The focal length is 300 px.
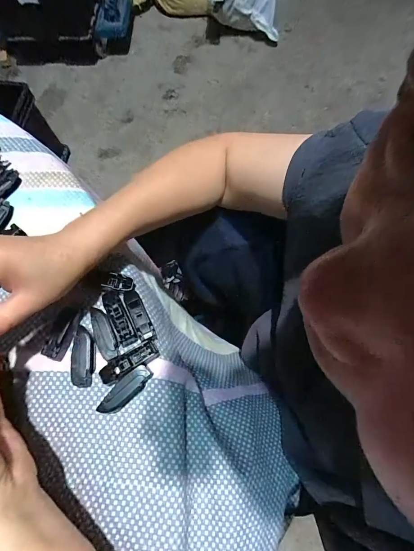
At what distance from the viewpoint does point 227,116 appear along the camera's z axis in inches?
57.45

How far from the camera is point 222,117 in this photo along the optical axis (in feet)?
4.810

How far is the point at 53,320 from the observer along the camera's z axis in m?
0.304

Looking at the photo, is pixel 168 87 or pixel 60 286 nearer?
pixel 60 286

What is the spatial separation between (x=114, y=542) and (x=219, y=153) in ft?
1.230

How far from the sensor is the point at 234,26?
1.582 metres

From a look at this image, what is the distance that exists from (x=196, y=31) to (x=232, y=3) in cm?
26.6

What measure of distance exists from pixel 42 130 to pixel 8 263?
4.332ft

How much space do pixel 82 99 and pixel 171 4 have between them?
2.560ft

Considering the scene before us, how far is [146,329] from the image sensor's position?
0.288 m

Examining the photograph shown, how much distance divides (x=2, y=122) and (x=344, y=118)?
168.6 cm

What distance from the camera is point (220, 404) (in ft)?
1.152

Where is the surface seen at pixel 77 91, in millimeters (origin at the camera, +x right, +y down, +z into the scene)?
(-675, -959, 1567)

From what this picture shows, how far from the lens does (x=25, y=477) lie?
20.1 cm

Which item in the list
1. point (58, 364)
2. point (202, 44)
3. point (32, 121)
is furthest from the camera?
point (202, 44)

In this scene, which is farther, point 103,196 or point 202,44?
point 202,44

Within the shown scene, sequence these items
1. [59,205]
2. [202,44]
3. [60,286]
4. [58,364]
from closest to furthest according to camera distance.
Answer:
[60,286] < [58,364] < [59,205] < [202,44]

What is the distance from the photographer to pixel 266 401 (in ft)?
1.238

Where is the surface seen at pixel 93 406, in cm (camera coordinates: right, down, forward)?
(-10.5, 12.2, 28.0)

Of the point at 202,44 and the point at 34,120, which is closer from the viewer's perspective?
the point at 34,120

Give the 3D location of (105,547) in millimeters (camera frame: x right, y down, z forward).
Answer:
(-82, 221, 244)

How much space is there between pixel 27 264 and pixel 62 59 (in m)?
1.927

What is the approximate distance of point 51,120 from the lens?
1.631 m
